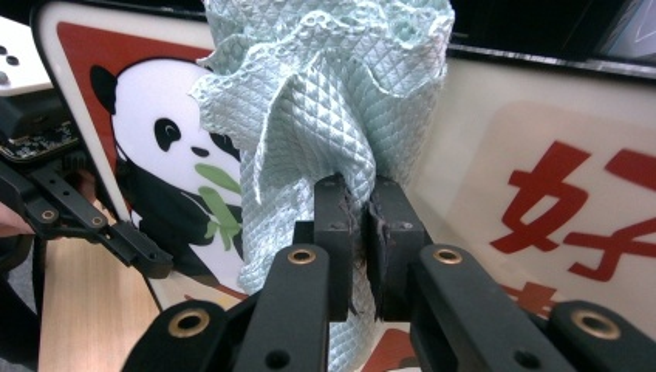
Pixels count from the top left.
Q: What distance separates the spot at [73, 313] from the camera?
A: 351 mm
Q: When you look at this picture and think about how far things are from the camera, which would you say is nearer, the spot at [218, 158] or the spot at [90, 223]?
A: the spot at [218, 158]
Q: Which of the spot at [140, 254] or the spot at [401, 166] is the shorter distance from the camera?
A: the spot at [401, 166]
